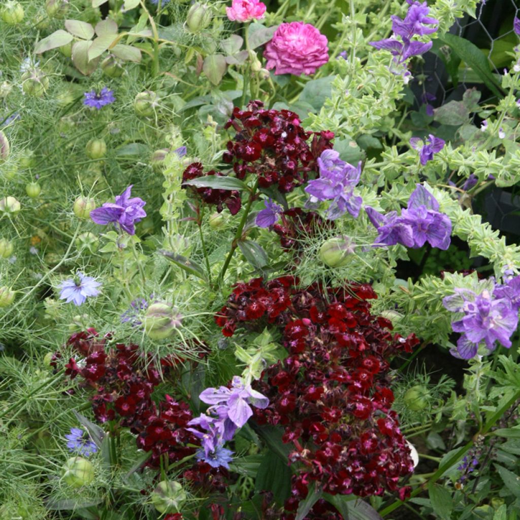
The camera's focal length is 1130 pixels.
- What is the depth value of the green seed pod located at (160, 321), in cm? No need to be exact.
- 70 cm from the camera.
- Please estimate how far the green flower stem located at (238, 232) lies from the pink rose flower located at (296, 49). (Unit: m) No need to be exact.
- Straight line: 0.32 m.
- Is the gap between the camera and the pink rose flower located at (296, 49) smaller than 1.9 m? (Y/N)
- Y
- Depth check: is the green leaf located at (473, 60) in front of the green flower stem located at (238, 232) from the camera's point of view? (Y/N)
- N
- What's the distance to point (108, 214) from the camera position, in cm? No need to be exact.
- Point (108, 214) sits about 74 cm away.
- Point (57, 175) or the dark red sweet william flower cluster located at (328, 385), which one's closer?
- I'd say the dark red sweet william flower cluster located at (328, 385).
